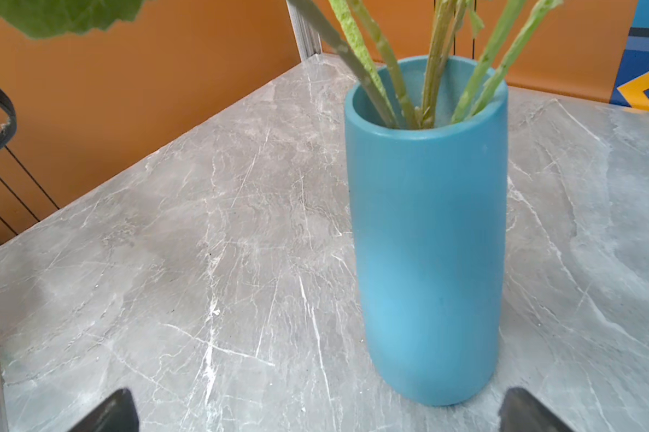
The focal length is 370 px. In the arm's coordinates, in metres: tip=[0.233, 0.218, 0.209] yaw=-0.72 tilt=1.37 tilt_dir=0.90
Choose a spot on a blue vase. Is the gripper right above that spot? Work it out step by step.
Blue vase: at (428, 243)
Going straight down, the gripper lands: below the image
Error right in the image ~ 0.047 m
Error up in the image ~ 0.078 m
Image right, in the arm's axes = (cos(yaw), sin(yaw)) = (cos(-0.72), sin(-0.72)) = (0.752, -0.659)
Image up, in the arm's axes = (-sin(yaw), cos(yaw)) = (0.659, 0.752)
Move = error right * image right + error up * image up = 0.047 * (0.752, -0.659) + 0.078 * (0.659, 0.752) = (0.087, 0.028) m
Target = tip + move = (0.233, 0.218) + (0.087, 0.028) = (0.320, 0.246) m
Length of the move = sqrt(0.087**2 + 0.028**2) = 0.091 m
Lined up (within 0.02 m)? 0.091 >= 0.02, so no
